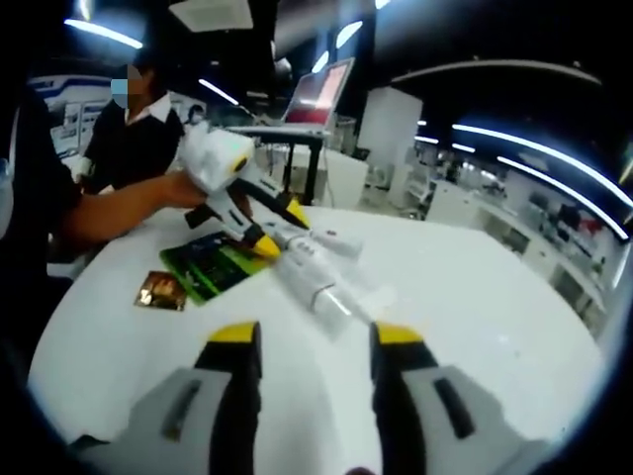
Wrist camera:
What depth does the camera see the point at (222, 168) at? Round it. 21 centimetres.
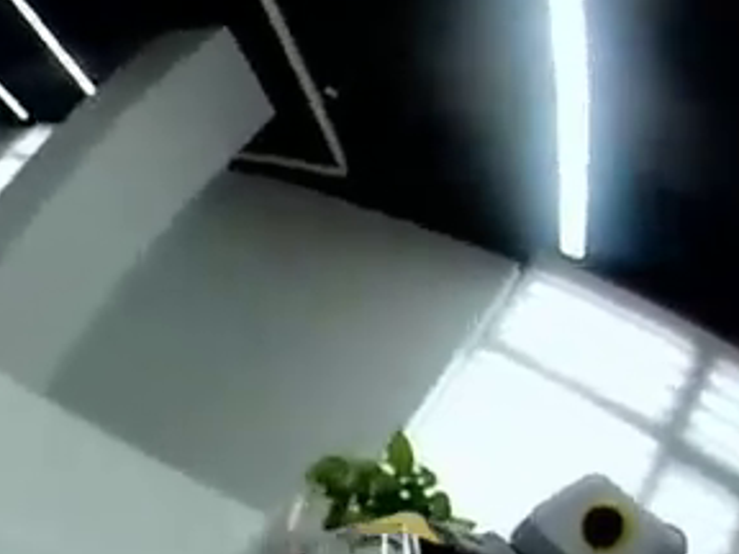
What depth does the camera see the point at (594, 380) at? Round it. 257 centimetres.
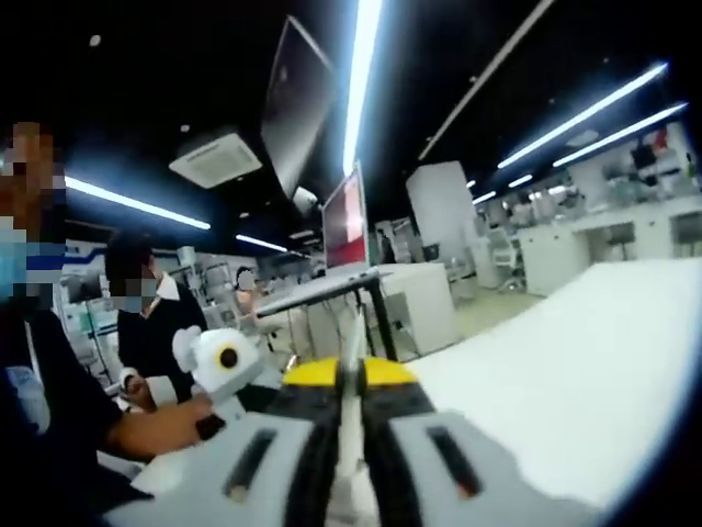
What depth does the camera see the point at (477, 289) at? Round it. 335 centimetres.
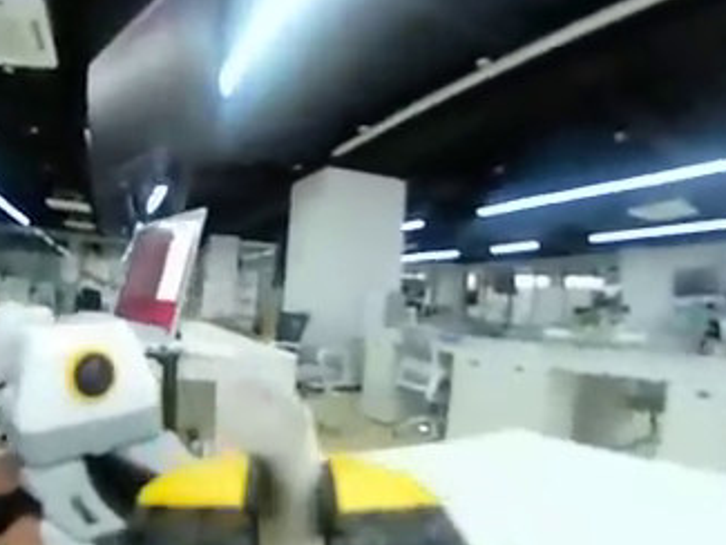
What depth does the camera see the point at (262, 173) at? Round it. 555 centimetres.
